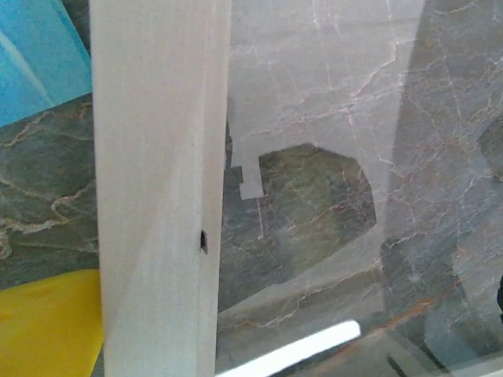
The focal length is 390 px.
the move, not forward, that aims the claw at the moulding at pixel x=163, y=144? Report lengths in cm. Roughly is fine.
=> 3 centimetres left; 4 centimetres up.
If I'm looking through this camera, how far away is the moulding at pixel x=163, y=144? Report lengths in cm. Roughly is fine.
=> 7 centimetres.
